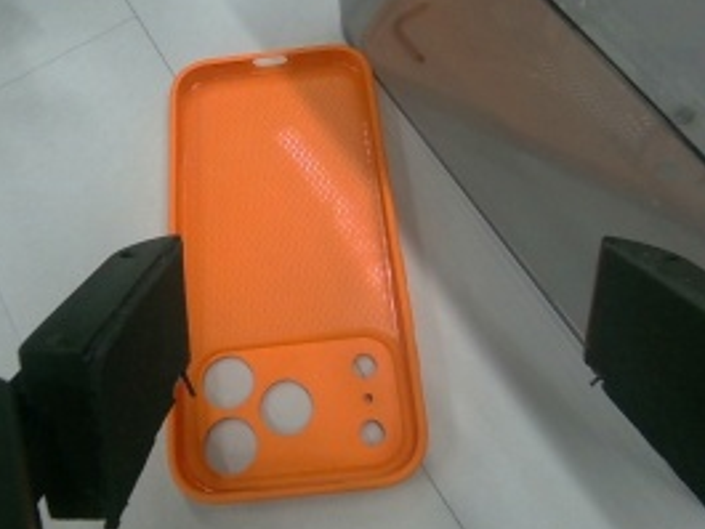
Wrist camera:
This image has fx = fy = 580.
[request] Kindly provide the distance between the point at column 552, row 102 and the point at column 110, row 439. Measure in inches. Round it. Don't use digits.
[reply] four inches
[request] Kindly provide the distance between the point at column 549, row 97 and the point at column 192, row 3. Measure in inches. Round it. Don't use digits.
[reply] seven inches
[request] Kindly provide the distance between the point at column 33, row 224 and the point at column 384, row 506. Measure in inches. Round it. Don't use digits.
[reply] six inches
[request] State how much farther from the camera the point at column 192, row 3 is than the point at column 110, row 439. Measure in inches. Round it. Don't use digits.
[reply] six inches
